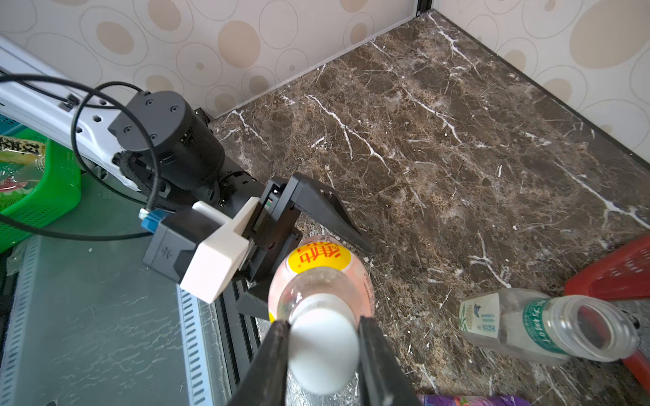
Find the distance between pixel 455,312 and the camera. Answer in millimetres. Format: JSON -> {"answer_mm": 350}
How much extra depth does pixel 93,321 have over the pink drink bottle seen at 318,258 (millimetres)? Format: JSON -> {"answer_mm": 324}
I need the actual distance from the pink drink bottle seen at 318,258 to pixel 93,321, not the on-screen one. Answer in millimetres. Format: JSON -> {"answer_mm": 591}
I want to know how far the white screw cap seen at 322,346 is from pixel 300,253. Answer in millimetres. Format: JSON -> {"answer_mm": 54}
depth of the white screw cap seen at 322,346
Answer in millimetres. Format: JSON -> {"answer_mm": 89}
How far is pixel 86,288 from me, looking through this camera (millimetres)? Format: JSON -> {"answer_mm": 486}
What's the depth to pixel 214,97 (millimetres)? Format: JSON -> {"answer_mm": 653}
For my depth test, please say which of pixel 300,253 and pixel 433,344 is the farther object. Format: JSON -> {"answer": "pixel 433,344"}
